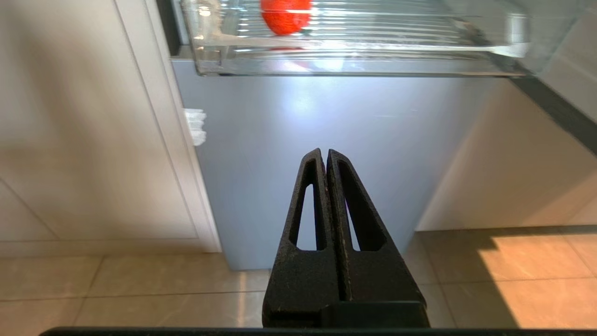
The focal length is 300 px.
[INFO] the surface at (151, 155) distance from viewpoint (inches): 31
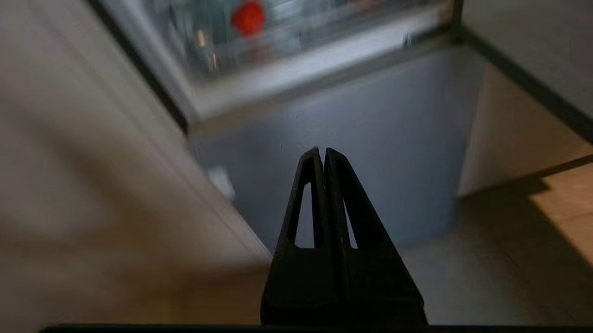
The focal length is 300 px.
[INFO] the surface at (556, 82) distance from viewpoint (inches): 14
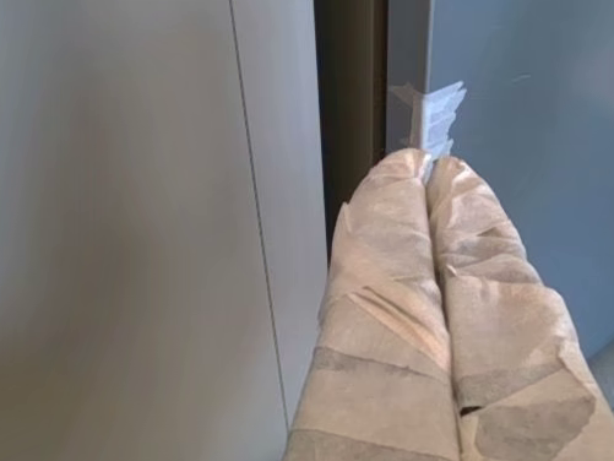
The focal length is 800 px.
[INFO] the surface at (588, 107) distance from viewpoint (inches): 30
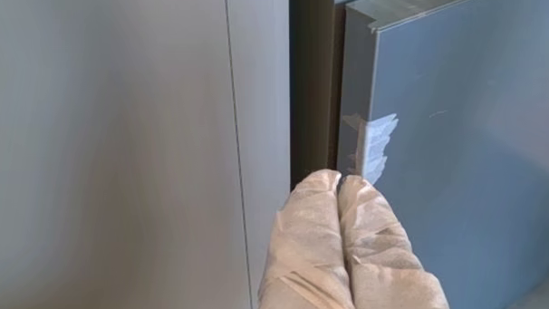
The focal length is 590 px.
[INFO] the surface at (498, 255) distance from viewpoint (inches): 41
